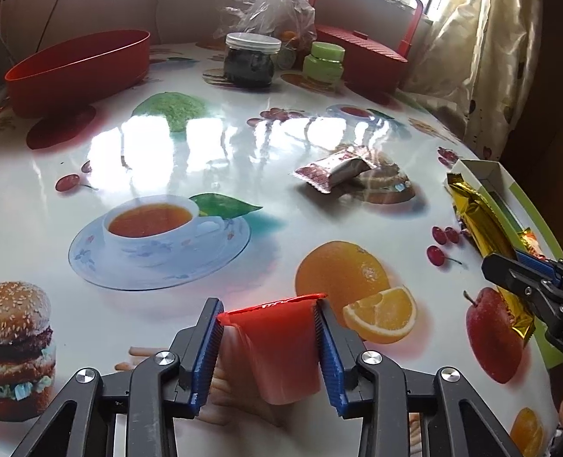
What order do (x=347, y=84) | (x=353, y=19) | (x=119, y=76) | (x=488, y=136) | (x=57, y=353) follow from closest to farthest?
(x=57, y=353), (x=119, y=76), (x=347, y=84), (x=353, y=19), (x=488, y=136)

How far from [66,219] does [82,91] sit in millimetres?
176

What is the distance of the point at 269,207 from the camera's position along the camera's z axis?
7.04 inches

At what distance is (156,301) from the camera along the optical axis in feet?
0.400

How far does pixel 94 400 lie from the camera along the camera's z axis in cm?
5.0

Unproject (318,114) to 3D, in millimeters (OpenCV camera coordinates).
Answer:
(43, -130, 289)

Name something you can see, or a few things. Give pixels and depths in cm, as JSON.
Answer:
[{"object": "red jelly cup", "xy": [278, 350], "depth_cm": 9.7}, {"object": "green jar", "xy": [324, 61], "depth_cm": 33.4}, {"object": "dark jar", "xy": [251, 58], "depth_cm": 28.6}, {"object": "red oval bowl", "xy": [79, 69], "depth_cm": 18.4}, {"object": "red-and-silver packet", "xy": [333, 171], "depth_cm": 19.0}]

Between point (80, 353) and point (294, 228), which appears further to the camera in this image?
point (294, 228)

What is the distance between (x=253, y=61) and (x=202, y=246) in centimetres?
25.9

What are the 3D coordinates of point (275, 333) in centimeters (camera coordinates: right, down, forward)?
(-0.2, 4.0, 9.7)

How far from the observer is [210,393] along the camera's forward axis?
10.2 centimetres

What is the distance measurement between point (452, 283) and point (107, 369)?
228 millimetres

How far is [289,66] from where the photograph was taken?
0.386 meters

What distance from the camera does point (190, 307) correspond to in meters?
0.125

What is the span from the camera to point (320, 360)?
0.328 feet

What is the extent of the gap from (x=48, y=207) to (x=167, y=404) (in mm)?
162

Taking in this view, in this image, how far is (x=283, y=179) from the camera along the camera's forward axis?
0.656 feet

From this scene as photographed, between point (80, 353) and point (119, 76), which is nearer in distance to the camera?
point (80, 353)
